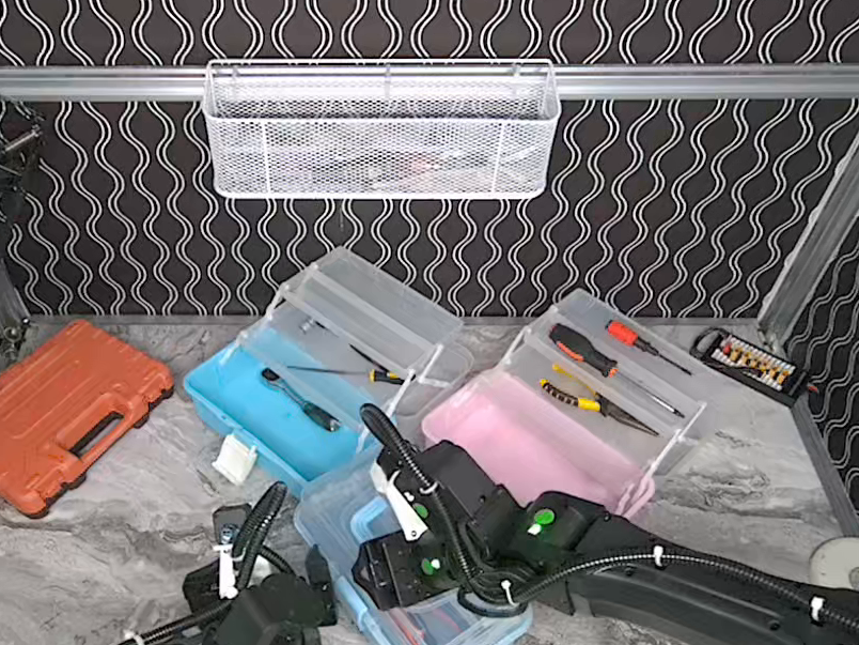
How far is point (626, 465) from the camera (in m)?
0.987
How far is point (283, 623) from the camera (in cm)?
60.6
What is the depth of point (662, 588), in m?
0.525
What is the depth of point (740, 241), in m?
1.155
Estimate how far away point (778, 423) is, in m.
1.114
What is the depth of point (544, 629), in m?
0.922
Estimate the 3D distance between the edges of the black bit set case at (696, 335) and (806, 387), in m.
0.164
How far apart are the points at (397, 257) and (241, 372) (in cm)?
28.8
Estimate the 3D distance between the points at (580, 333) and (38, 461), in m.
0.710
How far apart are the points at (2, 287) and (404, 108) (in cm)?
81.2
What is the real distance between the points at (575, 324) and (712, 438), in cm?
24.3
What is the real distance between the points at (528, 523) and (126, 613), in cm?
53.8
